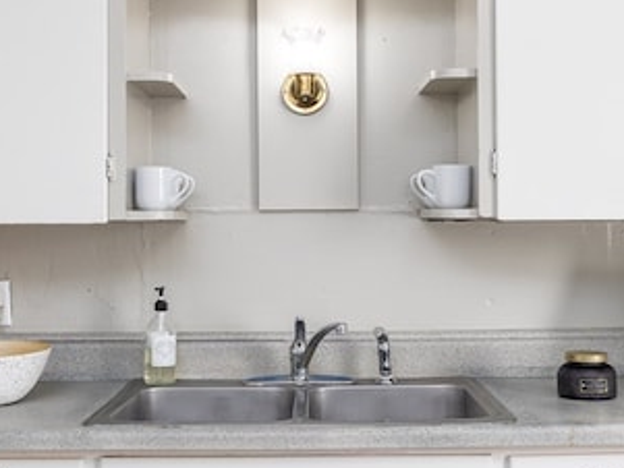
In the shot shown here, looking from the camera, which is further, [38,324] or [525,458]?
[38,324]

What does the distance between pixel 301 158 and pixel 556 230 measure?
2.37 feet

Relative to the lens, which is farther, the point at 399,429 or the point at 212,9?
the point at 212,9

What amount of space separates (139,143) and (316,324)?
2.21ft

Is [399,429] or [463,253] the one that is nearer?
[399,429]

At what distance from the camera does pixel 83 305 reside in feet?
7.30

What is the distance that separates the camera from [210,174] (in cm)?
223

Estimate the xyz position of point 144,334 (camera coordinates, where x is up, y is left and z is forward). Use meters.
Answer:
(-0.27, 0.45, 2.19)

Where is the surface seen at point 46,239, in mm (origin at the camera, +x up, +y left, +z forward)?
(-14, 721, 2220)

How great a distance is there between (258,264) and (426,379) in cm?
54

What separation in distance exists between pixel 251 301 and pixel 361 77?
678 millimetres

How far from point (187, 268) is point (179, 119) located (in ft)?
1.33

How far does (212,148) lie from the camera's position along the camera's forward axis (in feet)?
7.31

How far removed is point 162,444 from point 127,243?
75 cm

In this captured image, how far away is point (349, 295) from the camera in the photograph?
2.23 m

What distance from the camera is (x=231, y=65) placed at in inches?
87.4

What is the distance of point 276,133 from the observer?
7.23 ft

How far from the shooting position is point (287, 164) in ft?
7.24

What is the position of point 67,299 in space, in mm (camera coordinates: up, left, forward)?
(-177, 666, 2226)

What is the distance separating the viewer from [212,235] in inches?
87.6

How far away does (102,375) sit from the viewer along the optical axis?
7.17 ft
